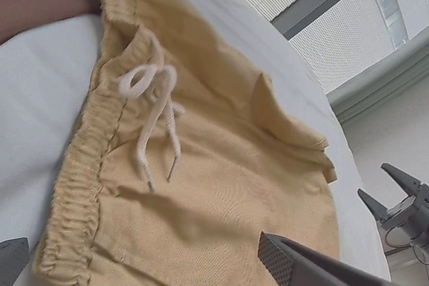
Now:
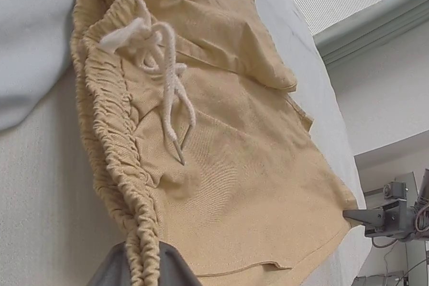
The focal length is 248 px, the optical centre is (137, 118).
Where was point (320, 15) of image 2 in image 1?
[332, 73]
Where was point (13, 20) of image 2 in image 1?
out of view
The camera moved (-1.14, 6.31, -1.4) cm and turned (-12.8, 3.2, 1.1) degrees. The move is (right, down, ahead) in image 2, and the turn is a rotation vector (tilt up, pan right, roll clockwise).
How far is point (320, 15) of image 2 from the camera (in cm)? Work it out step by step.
In image 1: (332, 73)
Lens distortion: too large to triangulate
Depth: about 143.5 cm
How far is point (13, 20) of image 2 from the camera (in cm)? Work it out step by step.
In image 1: out of view, so can't triangulate
Depth: about 11.5 cm
